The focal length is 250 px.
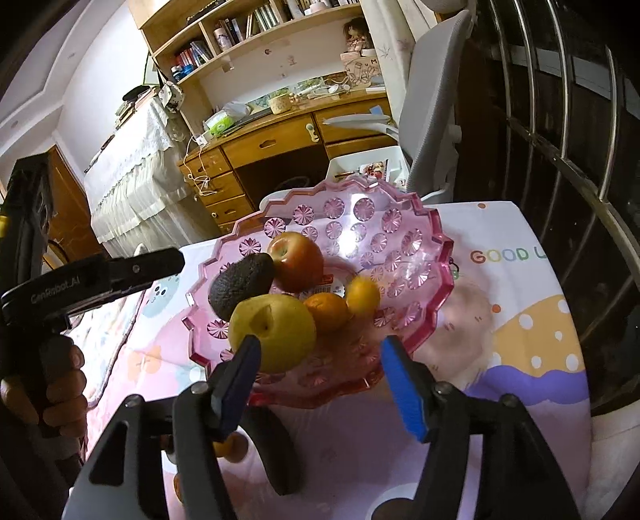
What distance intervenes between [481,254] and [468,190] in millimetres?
468

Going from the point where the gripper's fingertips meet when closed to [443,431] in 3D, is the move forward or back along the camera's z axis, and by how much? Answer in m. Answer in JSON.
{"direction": "back", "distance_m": 0.074}

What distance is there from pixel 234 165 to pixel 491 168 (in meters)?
1.122

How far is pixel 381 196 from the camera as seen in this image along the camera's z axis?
0.274 meters

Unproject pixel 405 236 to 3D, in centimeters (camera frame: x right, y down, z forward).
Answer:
(8.8, -4.1, 24.5)

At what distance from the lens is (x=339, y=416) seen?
0.191m

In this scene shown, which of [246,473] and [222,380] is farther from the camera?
[246,473]

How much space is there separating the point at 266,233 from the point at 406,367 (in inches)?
10.90

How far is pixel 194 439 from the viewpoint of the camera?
0.052 m

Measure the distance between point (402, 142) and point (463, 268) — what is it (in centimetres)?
58.5

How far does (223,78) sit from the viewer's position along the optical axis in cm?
112.6

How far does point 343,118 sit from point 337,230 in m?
0.658

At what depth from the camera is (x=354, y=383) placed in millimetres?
140

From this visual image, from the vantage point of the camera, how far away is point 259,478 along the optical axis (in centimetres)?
16.5

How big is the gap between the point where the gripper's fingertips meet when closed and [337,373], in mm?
50

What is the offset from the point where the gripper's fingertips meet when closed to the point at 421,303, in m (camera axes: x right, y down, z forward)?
(0.075, -0.016, 0.046)

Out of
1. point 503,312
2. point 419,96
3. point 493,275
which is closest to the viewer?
point 503,312

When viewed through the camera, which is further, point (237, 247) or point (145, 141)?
point (145, 141)

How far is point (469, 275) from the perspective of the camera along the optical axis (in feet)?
0.773

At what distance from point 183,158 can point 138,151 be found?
34.8 cm

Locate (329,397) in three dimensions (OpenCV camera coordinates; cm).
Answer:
(0.5, 7.6, 14.0)

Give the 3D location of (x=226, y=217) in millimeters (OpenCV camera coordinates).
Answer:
(-580, -356, 1396)

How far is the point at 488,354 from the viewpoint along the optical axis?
178mm

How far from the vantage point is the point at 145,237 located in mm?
1469

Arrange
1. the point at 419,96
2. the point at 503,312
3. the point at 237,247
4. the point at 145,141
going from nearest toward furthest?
the point at 503,312, the point at 237,247, the point at 419,96, the point at 145,141

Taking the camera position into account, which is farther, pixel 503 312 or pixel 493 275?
pixel 493 275

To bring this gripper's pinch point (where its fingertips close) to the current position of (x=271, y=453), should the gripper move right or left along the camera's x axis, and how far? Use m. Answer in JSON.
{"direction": "left", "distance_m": 0.042}
